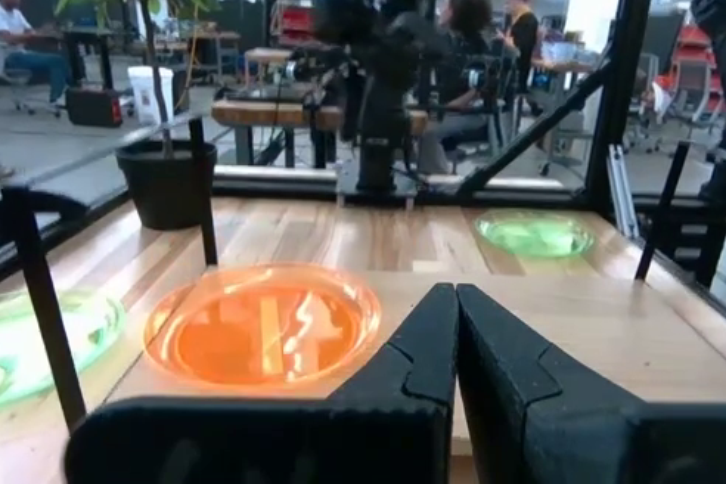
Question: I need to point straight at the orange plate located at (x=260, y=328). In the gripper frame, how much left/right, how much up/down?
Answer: Left by 124 mm, down by 134 mm

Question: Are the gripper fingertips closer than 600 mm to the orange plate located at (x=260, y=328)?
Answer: Yes

